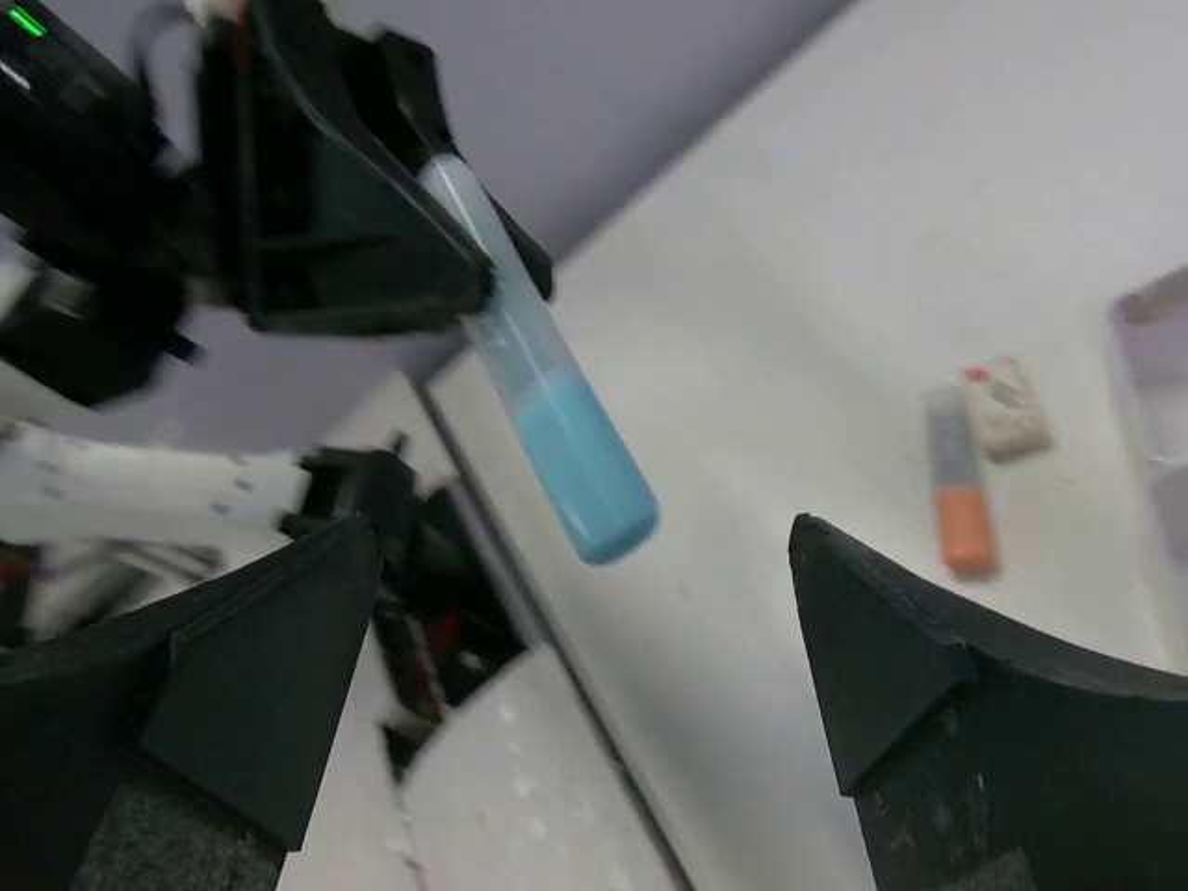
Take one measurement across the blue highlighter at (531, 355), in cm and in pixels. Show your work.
Real span: about 2.0 cm
Edge pixels: (492, 376), (563, 340)
Span in the image = sqrt((563 - 492)^2 + (376 - 340)^2) = 80 px
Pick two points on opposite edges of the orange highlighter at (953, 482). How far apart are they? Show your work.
Real span: about 2.5 cm
Edge pixels: (934, 487), (981, 477)
Span in the image = sqrt((981 - 934)^2 + (487 - 477)^2) = 48 px
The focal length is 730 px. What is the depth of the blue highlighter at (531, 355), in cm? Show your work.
Distance from the camera = focal length * real span / span in the image = 730 * 2.0 / 80 = 18.2 cm
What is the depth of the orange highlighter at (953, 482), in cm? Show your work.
Distance from the camera = focal length * real span / span in the image = 730 * 2.5 / 48 = 38.0 cm
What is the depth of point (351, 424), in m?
0.77
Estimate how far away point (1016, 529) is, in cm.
37.9
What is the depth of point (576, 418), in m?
0.17
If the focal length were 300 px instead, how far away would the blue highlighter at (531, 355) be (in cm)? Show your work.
Distance from the camera = focal length * real span / span in the image = 300 * 2.0 / 80 = 7.5 cm
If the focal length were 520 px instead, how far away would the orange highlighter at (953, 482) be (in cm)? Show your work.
Distance from the camera = focal length * real span / span in the image = 520 * 2.5 / 48 = 27.1 cm
